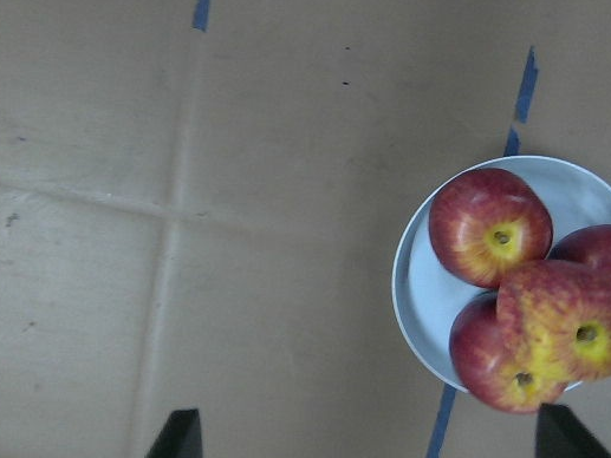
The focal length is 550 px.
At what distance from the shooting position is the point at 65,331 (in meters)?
0.426

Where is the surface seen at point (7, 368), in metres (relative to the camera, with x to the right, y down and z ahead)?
(-0.230, 0.108, 0.433)

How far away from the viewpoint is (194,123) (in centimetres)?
39.5

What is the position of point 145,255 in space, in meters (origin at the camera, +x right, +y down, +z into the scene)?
(-0.118, 0.020, 0.413)

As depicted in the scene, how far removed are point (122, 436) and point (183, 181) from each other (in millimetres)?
208

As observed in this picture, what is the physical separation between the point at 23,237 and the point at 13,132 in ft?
0.253

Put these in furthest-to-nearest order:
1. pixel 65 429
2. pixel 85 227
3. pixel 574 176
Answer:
1. pixel 65 429
2. pixel 85 227
3. pixel 574 176

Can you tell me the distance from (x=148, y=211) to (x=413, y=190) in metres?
0.194

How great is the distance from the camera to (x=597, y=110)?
0.381 m

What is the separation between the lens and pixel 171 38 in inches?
15.17

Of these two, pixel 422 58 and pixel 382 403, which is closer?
pixel 422 58

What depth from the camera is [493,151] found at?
38.9 centimetres

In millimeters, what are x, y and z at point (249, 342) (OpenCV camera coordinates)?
(-42, 87, 421)

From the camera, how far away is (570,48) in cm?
37.5

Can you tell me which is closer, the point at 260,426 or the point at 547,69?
the point at 547,69

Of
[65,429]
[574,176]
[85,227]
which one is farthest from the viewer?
[65,429]

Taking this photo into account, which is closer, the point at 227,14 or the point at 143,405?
the point at 227,14

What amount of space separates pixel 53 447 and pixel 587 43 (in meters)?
0.503

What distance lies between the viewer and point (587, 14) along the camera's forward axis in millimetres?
371

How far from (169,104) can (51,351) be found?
0.210 m

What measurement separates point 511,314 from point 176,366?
253 millimetres

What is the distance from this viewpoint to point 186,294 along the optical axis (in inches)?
16.41

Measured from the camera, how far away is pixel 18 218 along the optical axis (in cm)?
41.2
